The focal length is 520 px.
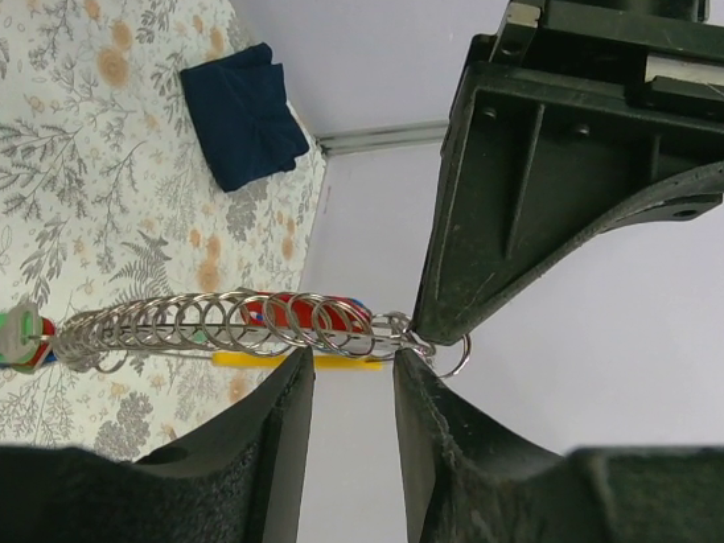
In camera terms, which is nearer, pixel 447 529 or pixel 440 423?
pixel 447 529

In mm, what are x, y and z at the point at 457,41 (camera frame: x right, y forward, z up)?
(151, 825, 361)

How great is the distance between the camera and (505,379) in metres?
0.75

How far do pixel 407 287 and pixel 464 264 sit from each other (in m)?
0.71

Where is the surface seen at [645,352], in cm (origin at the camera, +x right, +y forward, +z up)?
(39.1, 70.7, -11.1)

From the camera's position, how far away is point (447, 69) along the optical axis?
0.88 m

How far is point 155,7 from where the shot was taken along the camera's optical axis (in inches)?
23.46

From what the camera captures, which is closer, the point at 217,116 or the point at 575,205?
the point at 575,205

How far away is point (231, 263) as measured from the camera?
0.72 meters

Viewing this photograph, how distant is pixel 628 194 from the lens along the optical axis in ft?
0.54

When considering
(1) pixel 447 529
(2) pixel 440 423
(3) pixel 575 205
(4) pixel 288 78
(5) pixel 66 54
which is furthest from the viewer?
(4) pixel 288 78

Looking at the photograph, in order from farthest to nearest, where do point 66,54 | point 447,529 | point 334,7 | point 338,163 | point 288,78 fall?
point 338,163, point 288,78, point 334,7, point 66,54, point 447,529

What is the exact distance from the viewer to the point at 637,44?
15.2cm

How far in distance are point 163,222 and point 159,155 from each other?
0.08m

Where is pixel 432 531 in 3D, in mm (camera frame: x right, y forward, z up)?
(10, 72, -37)

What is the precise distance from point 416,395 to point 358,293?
0.80 meters

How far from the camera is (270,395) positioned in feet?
0.34

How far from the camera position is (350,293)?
906 mm

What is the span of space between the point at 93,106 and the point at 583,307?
68.0 centimetres

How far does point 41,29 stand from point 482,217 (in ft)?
1.58

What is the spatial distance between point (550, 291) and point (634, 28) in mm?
679

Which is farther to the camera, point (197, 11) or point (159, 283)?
point (197, 11)

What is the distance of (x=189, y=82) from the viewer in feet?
2.09
